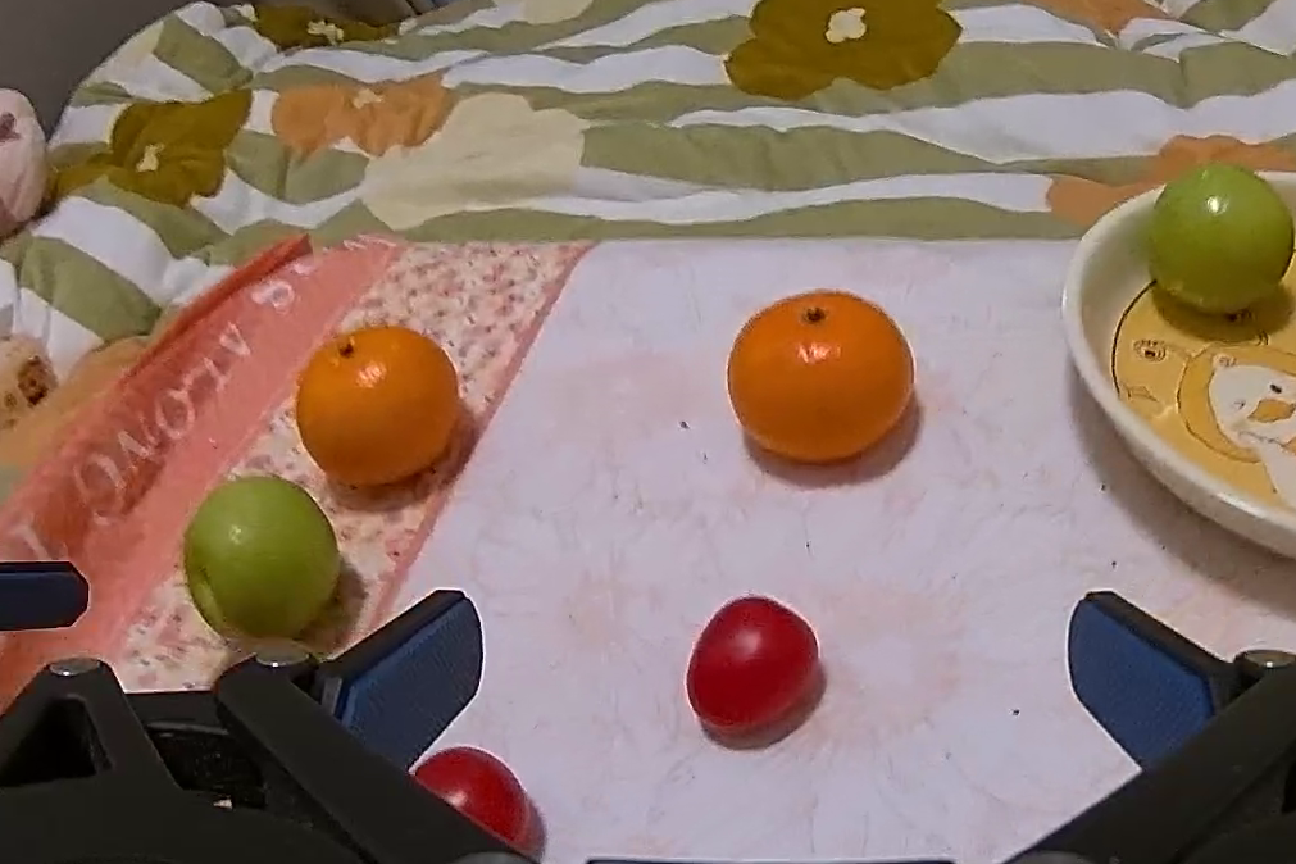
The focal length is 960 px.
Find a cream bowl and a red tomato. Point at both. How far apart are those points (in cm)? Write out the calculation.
Cream bowl: pixel (1165, 446), depth: about 24.5 cm
Red tomato: pixel (751, 664), depth: about 22.9 cm
Offset across the image: about 12.3 cm
Depth offset = 24.5 - 22.9 = 1.6 cm
Distance = sqrt(offset across the image^2 + depth offset^2) = sqrt(12.3^2 + 1.6^2) = 12.4 cm
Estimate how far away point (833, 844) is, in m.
0.209
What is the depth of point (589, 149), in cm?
87.8
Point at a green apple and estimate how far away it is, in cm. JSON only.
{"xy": [1223, 235], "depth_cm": 30.4}
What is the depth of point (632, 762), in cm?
23.4
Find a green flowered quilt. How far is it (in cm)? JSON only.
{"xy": [755, 126], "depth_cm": 86.9}
